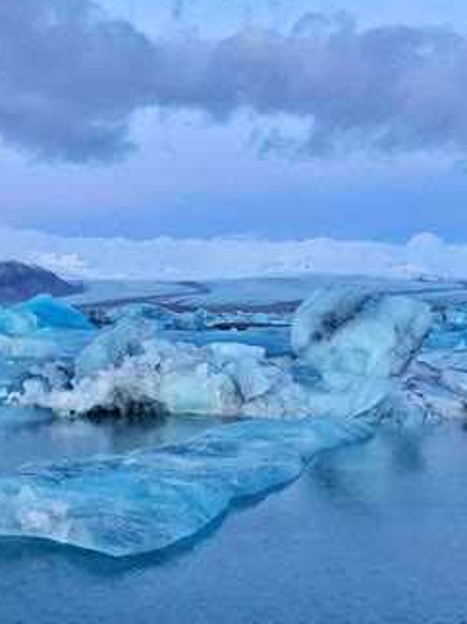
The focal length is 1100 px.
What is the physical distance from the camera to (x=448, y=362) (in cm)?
1779

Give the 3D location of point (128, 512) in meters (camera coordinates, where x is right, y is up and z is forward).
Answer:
(-0.63, -1.20, 6.50)

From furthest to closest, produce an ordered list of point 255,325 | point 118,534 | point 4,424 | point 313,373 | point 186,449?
point 255,325
point 313,373
point 4,424
point 186,449
point 118,534

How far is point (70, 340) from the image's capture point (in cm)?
1839

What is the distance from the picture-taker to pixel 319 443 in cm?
1033

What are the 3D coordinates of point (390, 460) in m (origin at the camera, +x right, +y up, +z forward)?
(1.41, -1.34, 9.95)

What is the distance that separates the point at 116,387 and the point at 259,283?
1351 inches

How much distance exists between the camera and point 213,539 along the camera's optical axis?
21.6ft

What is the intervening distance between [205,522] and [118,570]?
1.19m

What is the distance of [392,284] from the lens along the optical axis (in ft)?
144

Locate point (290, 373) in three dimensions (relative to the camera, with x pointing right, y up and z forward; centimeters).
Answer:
(72, -79, 1401)

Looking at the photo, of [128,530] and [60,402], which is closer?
[128,530]

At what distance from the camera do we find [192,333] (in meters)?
20.1

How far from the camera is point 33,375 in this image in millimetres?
13799

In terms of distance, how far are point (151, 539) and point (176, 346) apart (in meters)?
7.35

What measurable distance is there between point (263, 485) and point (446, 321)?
18.8 m

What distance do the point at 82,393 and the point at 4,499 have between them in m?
6.44

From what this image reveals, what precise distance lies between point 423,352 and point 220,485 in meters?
12.0

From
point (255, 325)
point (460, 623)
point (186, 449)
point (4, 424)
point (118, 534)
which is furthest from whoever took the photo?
point (255, 325)

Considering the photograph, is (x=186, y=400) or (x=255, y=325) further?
(x=255, y=325)

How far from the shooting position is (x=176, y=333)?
782 inches

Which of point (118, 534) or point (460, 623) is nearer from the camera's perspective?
point (460, 623)

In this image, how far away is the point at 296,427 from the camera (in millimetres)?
10360
